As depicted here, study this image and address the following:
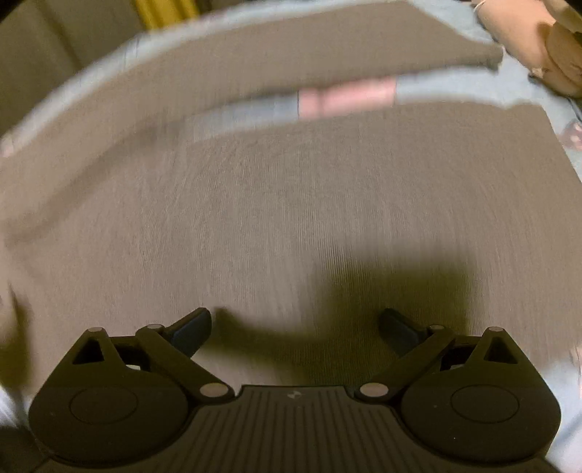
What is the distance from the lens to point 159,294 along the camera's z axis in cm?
15.9

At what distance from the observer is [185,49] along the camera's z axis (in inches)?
10.08

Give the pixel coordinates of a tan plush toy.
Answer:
[560, 55]

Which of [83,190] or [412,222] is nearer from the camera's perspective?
[412,222]

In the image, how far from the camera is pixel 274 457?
3.8cm

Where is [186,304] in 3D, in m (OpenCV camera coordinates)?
(-0.065, 0.032, 0.154)

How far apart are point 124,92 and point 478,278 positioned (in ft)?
1.323

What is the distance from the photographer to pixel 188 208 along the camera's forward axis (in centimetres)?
17.5

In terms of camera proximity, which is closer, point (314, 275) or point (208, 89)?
point (314, 275)

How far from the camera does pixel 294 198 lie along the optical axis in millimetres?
166

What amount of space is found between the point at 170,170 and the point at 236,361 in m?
0.149

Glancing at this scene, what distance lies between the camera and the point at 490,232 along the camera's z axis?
140 mm

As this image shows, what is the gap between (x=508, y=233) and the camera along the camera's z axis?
0.137 meters

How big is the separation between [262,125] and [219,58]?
0.137 metres

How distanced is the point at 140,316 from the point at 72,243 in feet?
0.381

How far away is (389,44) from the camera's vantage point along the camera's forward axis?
0.209 meters

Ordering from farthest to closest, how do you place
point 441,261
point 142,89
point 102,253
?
1. point 142,89
2. point 102,253
3. point 441,261

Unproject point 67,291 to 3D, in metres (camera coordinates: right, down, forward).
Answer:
(-0.197, 0.035, 0.173)
